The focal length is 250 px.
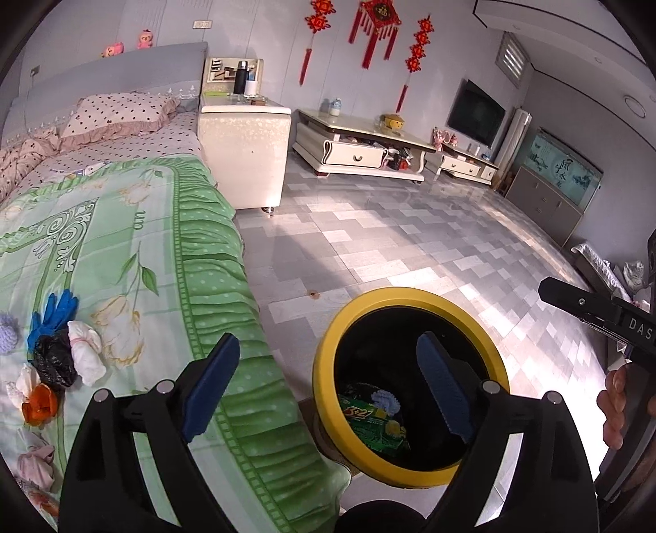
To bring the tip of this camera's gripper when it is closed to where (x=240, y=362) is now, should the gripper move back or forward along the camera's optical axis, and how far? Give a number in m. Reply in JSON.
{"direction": "forward", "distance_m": 0.124}

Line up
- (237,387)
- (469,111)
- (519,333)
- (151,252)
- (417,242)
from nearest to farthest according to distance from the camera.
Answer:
(237,387), (151,252), (519,333), (417,242), (469,111)

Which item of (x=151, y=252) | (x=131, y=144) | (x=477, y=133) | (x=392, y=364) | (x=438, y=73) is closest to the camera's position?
(x=151, y=252)

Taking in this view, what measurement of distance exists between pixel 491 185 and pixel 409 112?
2.532 m

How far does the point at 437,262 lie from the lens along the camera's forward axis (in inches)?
57.04

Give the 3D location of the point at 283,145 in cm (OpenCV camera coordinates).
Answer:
(-23.1, -60.4, 114.2)

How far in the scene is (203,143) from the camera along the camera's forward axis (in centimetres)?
94.8

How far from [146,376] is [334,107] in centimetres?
243.7

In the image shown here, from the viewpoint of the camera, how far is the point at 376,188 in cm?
209.2

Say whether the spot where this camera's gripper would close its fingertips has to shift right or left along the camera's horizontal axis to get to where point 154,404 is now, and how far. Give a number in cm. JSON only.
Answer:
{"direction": "left", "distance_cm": 5.3}

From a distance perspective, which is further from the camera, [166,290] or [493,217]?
[493,217]

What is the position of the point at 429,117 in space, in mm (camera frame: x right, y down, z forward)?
(1327, -1969, 2732)

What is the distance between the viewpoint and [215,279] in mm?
328

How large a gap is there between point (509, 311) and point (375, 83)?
248.0 cm

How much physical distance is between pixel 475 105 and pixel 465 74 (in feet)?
1.985

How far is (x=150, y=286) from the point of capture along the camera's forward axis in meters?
0.278

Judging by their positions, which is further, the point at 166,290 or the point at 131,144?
the point at 131,144

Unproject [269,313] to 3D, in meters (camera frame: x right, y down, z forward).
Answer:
(-0.221, 0.174, 0.913)

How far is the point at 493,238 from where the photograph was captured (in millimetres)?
2034

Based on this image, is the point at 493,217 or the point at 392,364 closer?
the point at 392,364

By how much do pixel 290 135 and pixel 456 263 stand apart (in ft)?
6.145

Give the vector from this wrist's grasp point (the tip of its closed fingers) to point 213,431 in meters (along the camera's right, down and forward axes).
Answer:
(-0.108, 0.120, 0.049)

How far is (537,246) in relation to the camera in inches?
94.00

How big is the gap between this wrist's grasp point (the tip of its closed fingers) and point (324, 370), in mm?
126

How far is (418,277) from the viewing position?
128.5 centimetres

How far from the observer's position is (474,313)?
46.62 inches

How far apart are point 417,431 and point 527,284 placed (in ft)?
6.318
